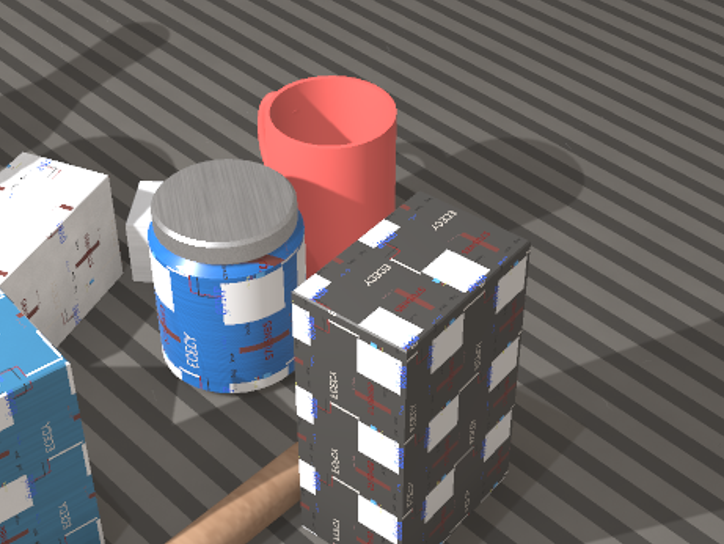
Tell me if the surface at x=508, y=345 is farther away than the mug at pixel x=332, y=175.

No.

Estimate depth: the box at pixel x=21, y=247. Reply in plain English.

In this image, the depth of the box at pixel x=21, y=247 is roughly 75.2 cm.

From this vantage point, how far off is the surface at x=278, y=189? Reply in plain English.

The camera depth at the surface at x=278, y=189 is 73.8 cm.

